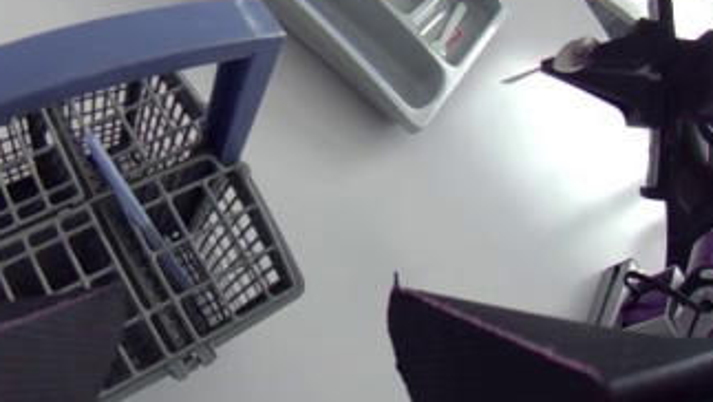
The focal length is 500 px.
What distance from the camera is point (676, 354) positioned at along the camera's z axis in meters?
0.052

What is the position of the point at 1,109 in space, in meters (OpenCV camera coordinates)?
(-0.074, -0.019, 0.084)

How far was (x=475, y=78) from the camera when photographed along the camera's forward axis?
0.521 metres

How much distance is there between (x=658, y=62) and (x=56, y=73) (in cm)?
33.3

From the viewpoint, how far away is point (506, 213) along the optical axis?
1.501 feet

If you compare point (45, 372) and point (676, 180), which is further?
point (676, 180)

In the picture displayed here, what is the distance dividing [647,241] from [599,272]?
14.1cm

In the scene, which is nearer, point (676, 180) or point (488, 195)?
point (676, 180)

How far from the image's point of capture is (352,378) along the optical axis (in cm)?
32.6

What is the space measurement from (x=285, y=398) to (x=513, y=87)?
420 millimetres

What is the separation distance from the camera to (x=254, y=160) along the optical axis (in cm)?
35.7

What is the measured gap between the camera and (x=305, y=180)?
1.215 feet

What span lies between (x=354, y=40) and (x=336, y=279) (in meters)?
0.229

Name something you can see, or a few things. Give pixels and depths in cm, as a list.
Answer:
- basket (23,217): 16.1 cm

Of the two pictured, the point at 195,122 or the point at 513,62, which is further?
the point at 513,62

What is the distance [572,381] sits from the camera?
0.173ft

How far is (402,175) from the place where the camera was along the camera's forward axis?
0.416m

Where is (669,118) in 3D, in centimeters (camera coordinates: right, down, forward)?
(21.0, -4.9, 28.1)
